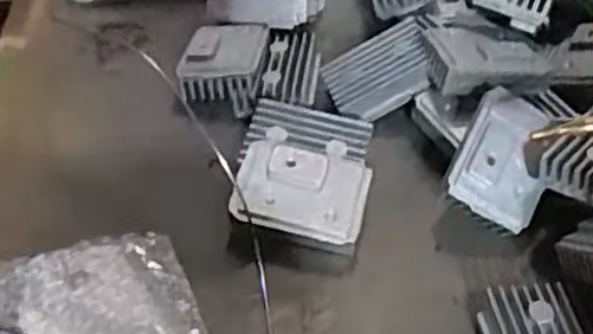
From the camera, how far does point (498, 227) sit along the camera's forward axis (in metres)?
0.292

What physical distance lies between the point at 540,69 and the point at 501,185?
58mm

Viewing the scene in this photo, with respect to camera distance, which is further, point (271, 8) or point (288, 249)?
point (271, 8)

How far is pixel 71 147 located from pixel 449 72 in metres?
0.152

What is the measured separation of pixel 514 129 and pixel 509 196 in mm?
24

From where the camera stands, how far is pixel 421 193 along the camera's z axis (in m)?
0.310

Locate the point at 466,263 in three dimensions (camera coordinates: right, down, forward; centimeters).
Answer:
(6.0, 3.4, 28.6)

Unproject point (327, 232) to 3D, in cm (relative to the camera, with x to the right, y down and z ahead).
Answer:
(1.0, 2.2, 27.4)

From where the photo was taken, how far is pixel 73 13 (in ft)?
1.269

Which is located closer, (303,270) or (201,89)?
(303,270)

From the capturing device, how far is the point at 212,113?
0.336m

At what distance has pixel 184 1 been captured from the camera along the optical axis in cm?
39.3

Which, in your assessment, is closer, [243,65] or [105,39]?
[243,65]

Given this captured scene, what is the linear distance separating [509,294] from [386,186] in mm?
78

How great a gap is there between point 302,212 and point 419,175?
0.061m

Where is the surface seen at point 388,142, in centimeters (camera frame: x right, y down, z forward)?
(3.8, -1.0, 33.0)

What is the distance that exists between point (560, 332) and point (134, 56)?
0.210 m

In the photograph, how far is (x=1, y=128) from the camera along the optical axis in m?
0.327

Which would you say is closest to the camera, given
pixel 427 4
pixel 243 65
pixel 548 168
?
pixel 548 168

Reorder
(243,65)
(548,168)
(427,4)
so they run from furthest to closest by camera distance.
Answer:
(427,4), (243,65), (548,168)

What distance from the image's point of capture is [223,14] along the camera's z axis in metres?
0.358

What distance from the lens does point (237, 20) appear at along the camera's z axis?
35.7 centimetres

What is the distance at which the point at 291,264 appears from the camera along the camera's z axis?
283 mm
